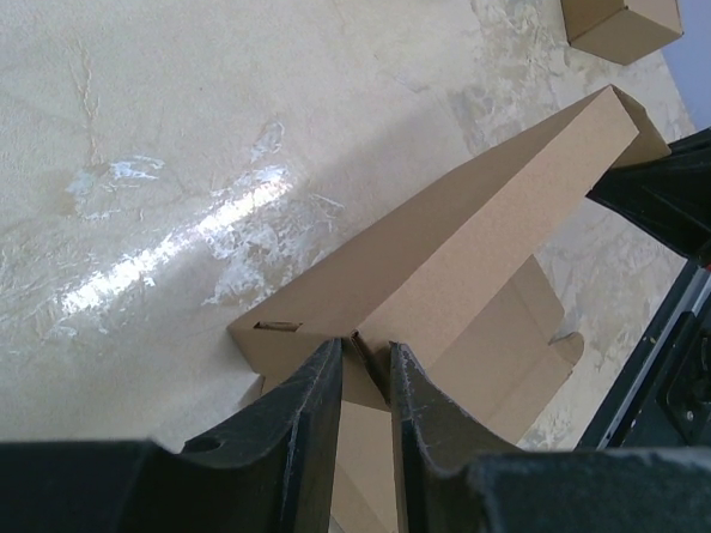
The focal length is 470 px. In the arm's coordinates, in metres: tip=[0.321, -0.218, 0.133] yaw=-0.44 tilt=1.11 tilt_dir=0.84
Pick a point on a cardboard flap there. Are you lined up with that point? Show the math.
Cardboard flap there: at (369, 355)
Going straight down, the gripper lands at: (364, 350)
Error right in the picture ≈ 0.000 m
Error up in the picture ≈ -0.001 m
Picture right, in the arm's axes = (cos(yaw), sin(yaw)) = (cos(-0.44), sin(-0.44)) = (0.905, -0.426)
Picture up, in the arm's axes = (-sin(yaw), cos(yaw)) = (0.426, 0.905)
Move = error right × picture right + error up × picture up = 0.000 × (0.905, -0.426) + (-0.001) × (0.426, 0.905) = (0.000, -0.001) m
Goal = tip + move = (0.321, -0.218) + (0.000, -0.001) = (0.321, -0.219) m
Length of the move = √(0.000² + (-0.001)²) = 0.001 m
Lined up (within 0.02 m)? 0.001 < 0.02, so yes
